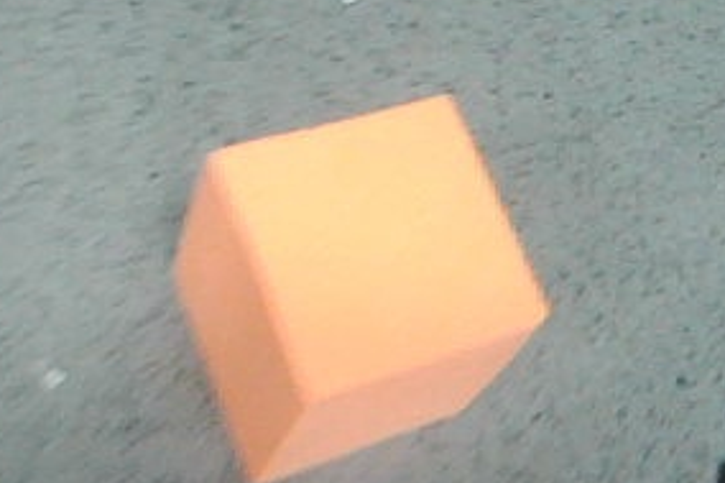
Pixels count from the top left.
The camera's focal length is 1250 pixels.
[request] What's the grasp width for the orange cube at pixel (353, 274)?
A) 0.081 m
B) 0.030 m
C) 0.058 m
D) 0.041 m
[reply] A
